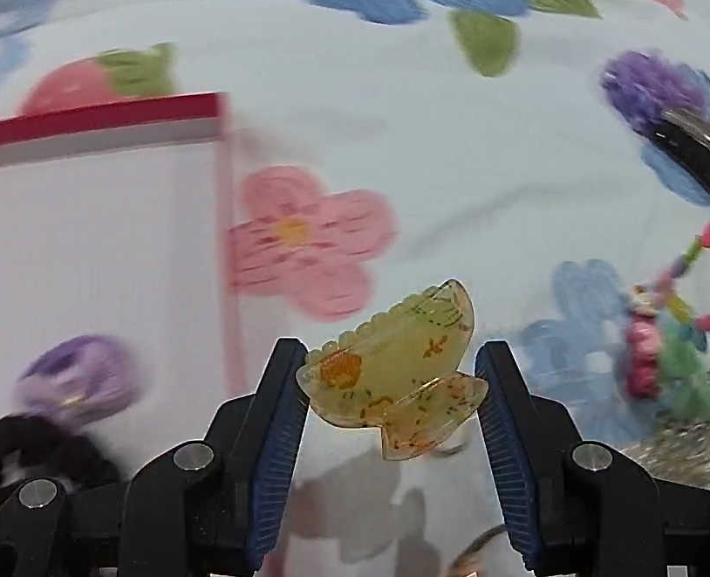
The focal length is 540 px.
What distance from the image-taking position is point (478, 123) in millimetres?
287

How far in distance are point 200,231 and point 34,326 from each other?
0.088 m

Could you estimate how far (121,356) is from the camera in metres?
0.195

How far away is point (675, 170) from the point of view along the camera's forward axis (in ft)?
0.991

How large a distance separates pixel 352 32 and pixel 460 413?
26.3 centimetres

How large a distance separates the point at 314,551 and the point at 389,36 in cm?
28.1

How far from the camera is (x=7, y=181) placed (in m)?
0.236

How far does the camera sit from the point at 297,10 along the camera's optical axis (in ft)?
0.993

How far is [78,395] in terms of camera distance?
0.182 metres

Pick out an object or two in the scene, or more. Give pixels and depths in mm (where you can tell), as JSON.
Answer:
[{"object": "purple hair tie", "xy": [80, 369]}, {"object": "red-rimmed tray", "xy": [50, 246], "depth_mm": 223}, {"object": "black scrunchie", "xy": [40, 456], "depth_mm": 163}]

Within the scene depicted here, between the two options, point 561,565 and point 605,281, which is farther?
point 605,281

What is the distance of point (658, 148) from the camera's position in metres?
0.315

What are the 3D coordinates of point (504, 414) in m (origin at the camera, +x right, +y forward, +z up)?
(0.027, 0.096, -0.024)

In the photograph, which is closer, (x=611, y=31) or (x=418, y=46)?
(x=418, y=46)

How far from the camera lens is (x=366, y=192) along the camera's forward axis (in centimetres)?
25.7

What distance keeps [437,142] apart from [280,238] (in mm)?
101

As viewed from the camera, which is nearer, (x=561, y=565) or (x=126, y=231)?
(x=561, y=565)

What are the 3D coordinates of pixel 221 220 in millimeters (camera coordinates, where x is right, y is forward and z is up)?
(-61, 239, 30)
